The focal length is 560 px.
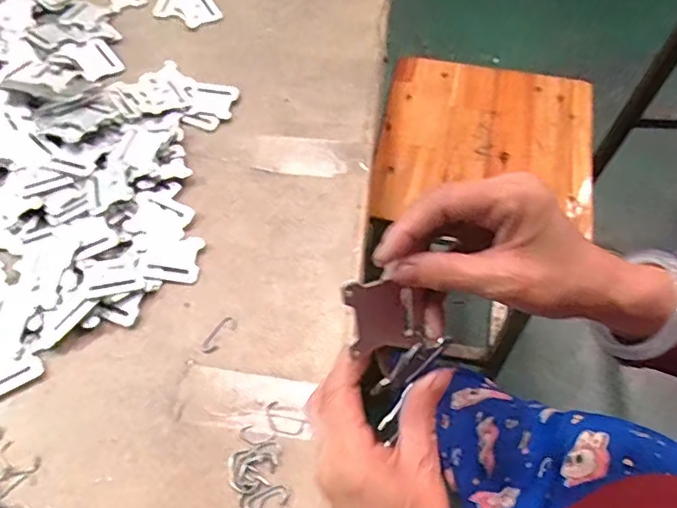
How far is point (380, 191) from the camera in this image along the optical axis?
0.738 metres

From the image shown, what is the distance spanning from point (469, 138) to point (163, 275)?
0.483 m

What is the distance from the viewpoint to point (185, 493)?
422 mm

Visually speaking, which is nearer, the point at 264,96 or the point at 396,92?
the point at 264,96

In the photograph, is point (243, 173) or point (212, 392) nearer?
point (212, 392)

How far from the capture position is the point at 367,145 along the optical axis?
56.7 centimetres

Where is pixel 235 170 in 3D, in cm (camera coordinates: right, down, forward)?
(-10.4, -8.4, 55.8)

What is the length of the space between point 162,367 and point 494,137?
554mm

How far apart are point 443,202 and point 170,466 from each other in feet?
1.019

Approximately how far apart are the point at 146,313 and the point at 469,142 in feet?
1.670

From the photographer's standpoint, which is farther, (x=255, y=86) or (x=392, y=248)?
(x=255, y=86)

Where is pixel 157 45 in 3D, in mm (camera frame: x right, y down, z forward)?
(-205, -237, 632)

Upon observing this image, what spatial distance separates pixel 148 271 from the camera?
49.8 cm

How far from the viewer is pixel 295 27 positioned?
2.160 ft

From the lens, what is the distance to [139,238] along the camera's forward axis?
51.2 centimetres

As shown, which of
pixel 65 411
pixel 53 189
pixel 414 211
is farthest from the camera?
pixel 53 189

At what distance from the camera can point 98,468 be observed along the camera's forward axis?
1.410 ft

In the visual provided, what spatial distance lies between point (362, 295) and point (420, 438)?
85 millimetres

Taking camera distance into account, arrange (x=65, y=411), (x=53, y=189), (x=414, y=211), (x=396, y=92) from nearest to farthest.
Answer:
(x=414, y=211), (x=65, y=411), (x=53, y=189), (x=396, y=92)

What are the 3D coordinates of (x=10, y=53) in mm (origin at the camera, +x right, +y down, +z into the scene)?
(-357, -219, 604)

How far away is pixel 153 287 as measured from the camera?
492 millimetres

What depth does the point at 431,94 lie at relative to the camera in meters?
0.807

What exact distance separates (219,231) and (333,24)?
0.306 metres
